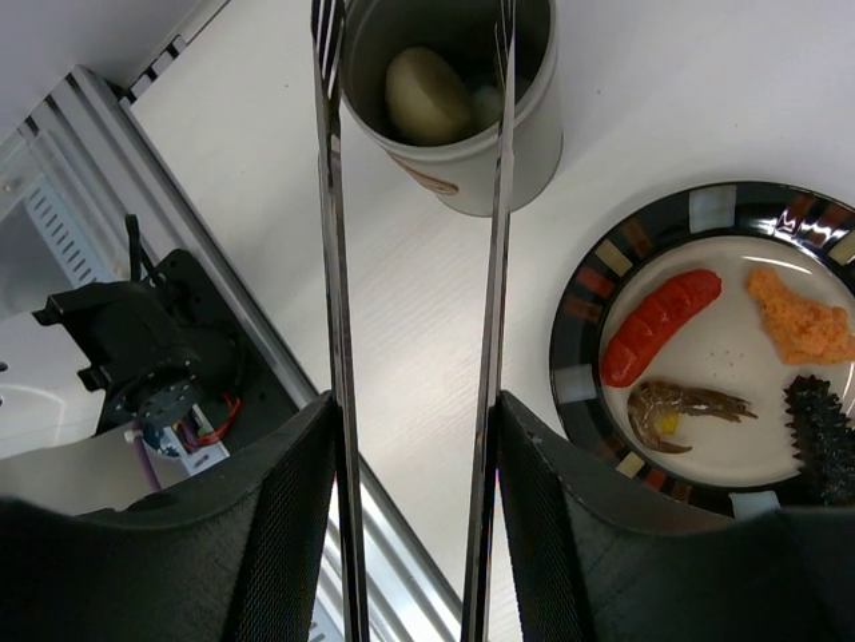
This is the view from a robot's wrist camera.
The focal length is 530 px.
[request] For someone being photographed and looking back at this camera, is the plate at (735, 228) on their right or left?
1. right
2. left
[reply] 2
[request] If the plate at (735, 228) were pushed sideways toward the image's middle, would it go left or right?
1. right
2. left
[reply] 2
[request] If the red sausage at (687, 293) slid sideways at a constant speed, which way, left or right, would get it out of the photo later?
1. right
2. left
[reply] 2
